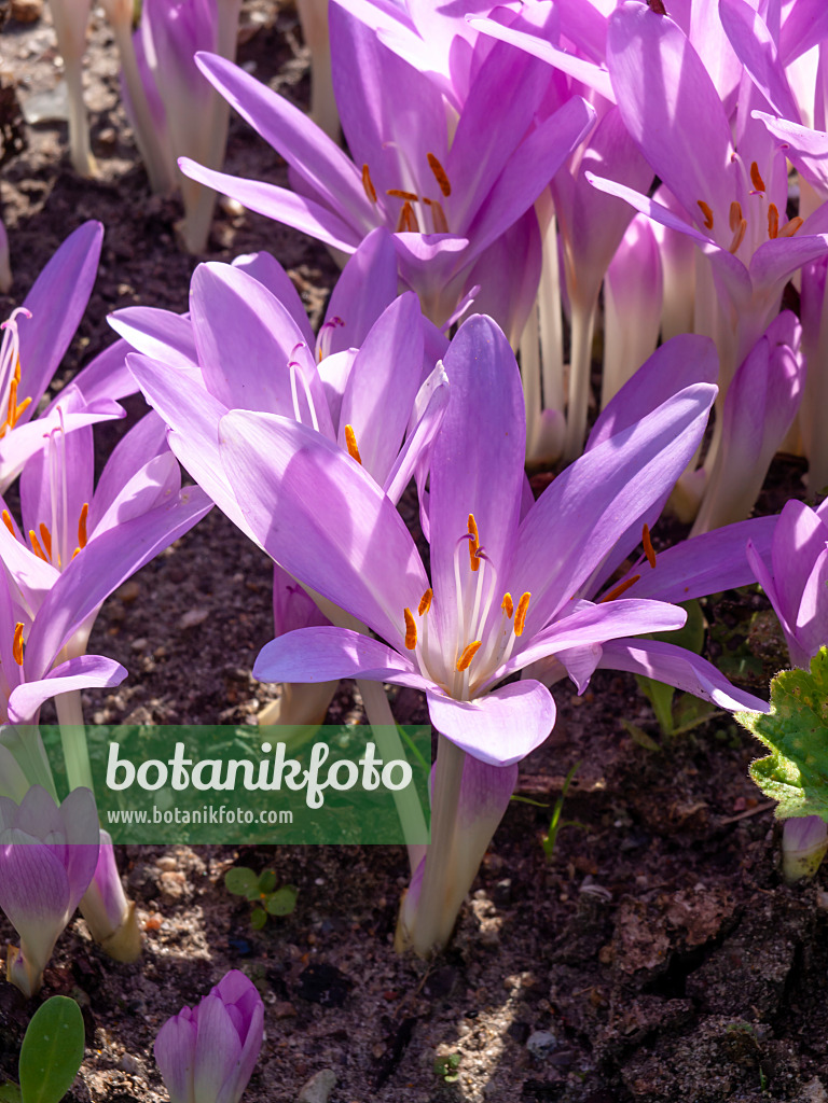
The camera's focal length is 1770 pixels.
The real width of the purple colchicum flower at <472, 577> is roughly 135 mm.
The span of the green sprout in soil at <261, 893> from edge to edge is 22 mm.
